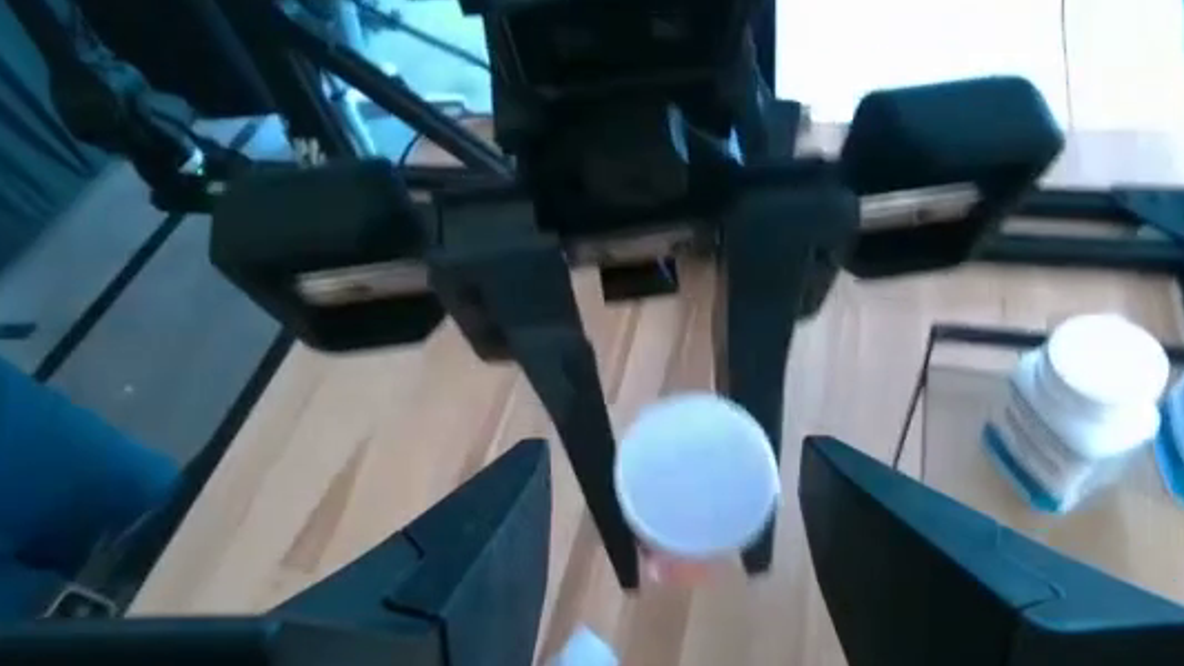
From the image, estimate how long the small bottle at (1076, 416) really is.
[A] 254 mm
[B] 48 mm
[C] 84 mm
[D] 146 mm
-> C
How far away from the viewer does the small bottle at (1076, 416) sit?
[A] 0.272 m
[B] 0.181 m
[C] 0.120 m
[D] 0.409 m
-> A
